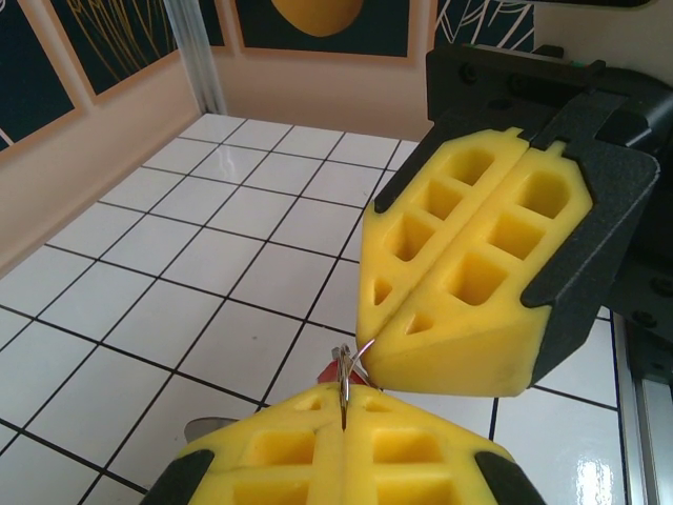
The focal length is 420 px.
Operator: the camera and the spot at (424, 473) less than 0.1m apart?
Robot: yep
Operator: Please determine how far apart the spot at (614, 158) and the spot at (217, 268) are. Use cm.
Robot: 47.6cm
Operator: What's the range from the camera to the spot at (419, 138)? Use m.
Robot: 0.756m
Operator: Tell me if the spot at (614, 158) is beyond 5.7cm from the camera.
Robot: yep
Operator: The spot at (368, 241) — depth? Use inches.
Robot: 4.1in
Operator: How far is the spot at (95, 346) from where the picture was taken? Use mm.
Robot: 444mm
